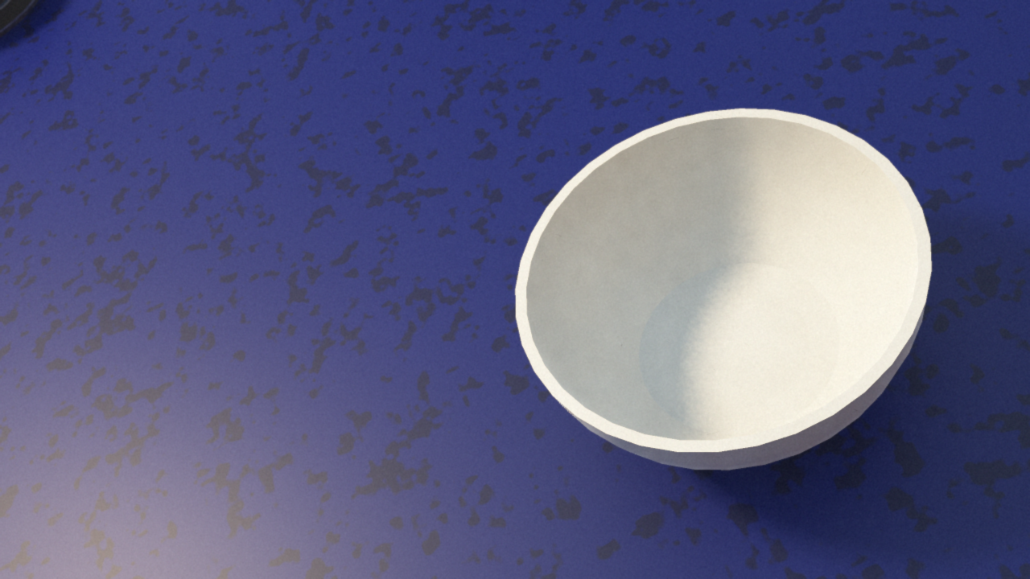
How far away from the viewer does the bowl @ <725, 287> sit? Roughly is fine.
34 cm.
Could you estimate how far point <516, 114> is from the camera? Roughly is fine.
41 cm.
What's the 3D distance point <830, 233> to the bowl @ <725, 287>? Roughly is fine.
3 cm.
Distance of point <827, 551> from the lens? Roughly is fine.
29 cm.
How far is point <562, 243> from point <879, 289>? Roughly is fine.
9 cm.
